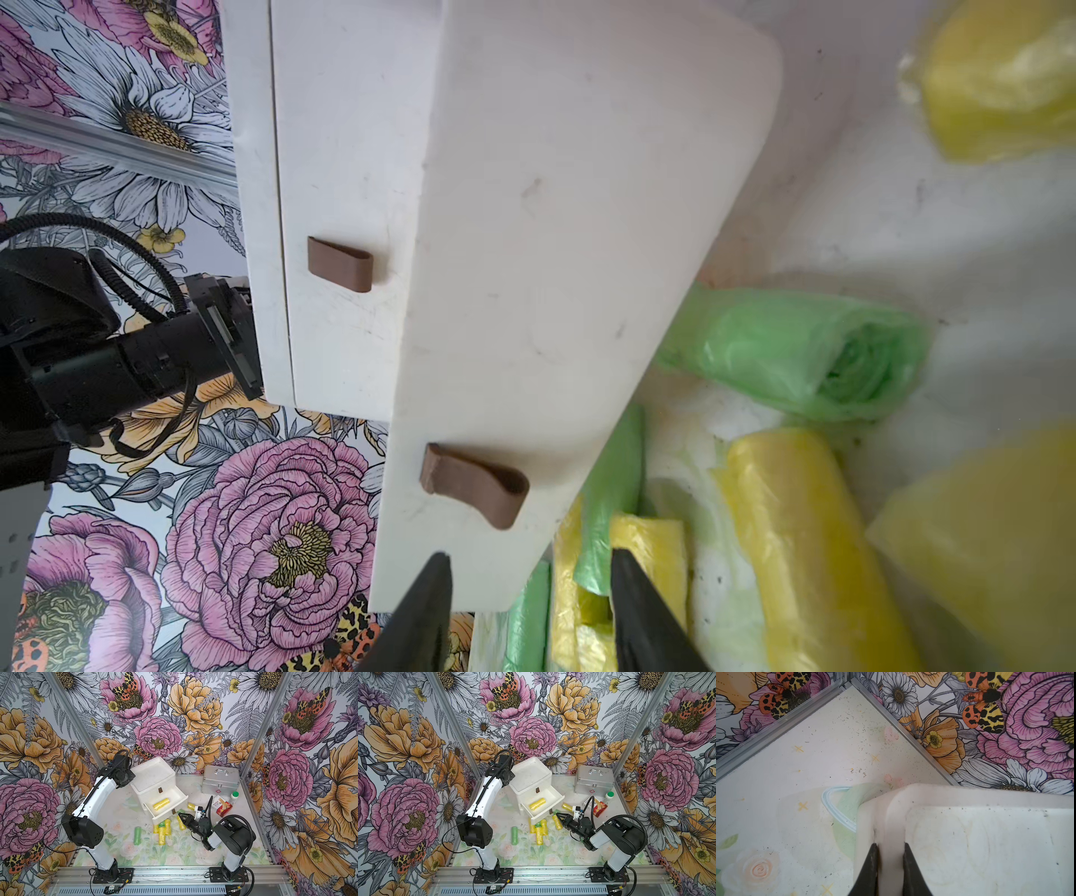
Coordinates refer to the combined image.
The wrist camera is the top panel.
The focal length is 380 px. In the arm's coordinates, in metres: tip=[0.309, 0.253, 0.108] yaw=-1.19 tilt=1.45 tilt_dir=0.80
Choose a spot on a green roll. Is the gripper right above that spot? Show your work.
Green roll: at (803, 355)
Spot straight below the gripper: (759, 584)
Offset right in the image ~ 0.042 m
Offset up in the image ~ 0.047 m
Image right, in the arm's axes = (cos(yaw), sin(yaw)) = (cos(-1.19), sin(-1.19)) = (0.372, -0.928)
Image up, in the arm's axes = (-sin(yaw), cos(yaw)) = (0.928, 0.372)
Move = offset right * image right + offset up * image up = 0.042 * (0.372, -0.928) + 0.047 * (0.928, 0.372) = (0.059, -0.021) m
Goal = tip + move = (0.309, 0.253) + (0.059, -0.021) = (0.368, 0.232) m
Length of the move = sqrt(0.059**2 + (-0.021)**2) = 0.063 m
Lined up (within 0.02 m)? 0.063 >= 0.02, so no
